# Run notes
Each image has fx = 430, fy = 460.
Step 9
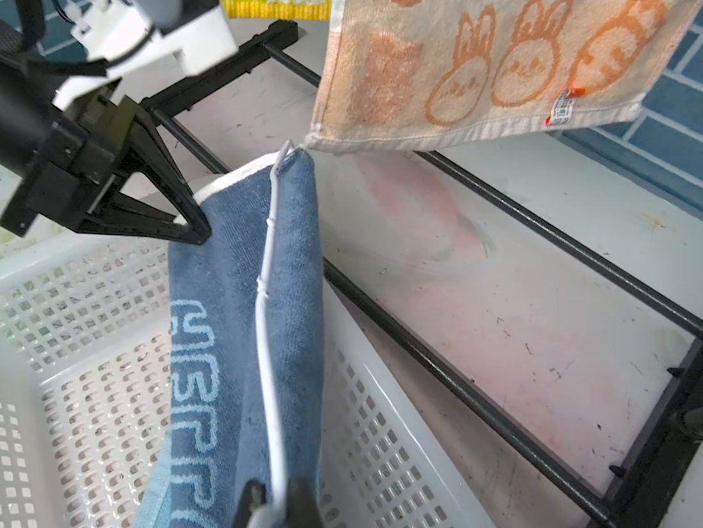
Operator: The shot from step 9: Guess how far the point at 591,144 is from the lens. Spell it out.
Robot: fifty-seven centimetres
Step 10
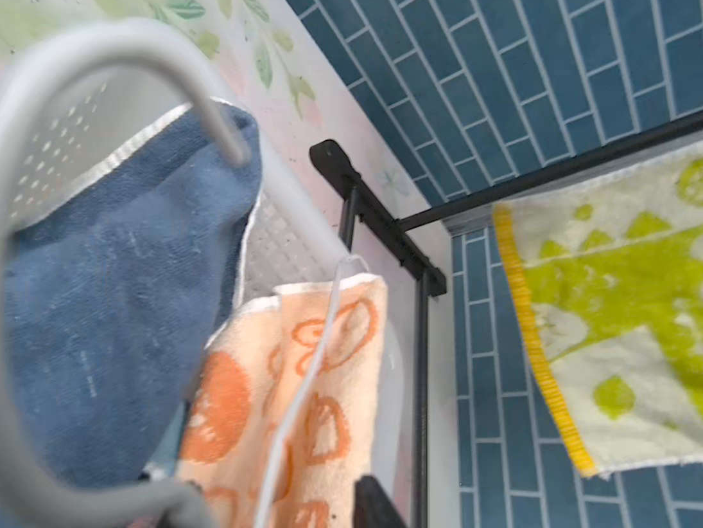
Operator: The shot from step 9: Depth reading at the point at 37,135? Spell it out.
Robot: eighteen centimetres
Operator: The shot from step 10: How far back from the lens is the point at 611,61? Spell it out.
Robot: sixty-five centimetres
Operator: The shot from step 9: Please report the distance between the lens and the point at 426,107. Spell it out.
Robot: twenty-eight centimetres
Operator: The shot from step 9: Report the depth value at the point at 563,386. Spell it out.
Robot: thirty-nine centimetres
